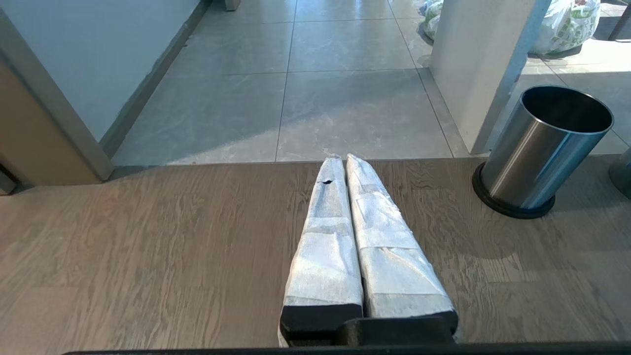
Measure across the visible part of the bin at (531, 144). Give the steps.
Real size ≈ 18.6 cm
Edge pixels: (506, 125), (570, 173)
Apparent size = √((570 − 506)² + (173 − 125)²) = 80 px
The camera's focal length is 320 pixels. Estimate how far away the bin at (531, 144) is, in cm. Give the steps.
Distance from the camera = focal length × real size / apparent size = 320 × 18.6 / 80 = 74.4 cm
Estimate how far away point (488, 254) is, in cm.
83.2
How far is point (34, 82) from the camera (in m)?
0.805
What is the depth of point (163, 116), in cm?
128.9
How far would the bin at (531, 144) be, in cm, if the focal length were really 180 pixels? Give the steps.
Distance from the camera = focal length × real size / apparent size = 180 × 18.6 / 80 = 41.9 cm
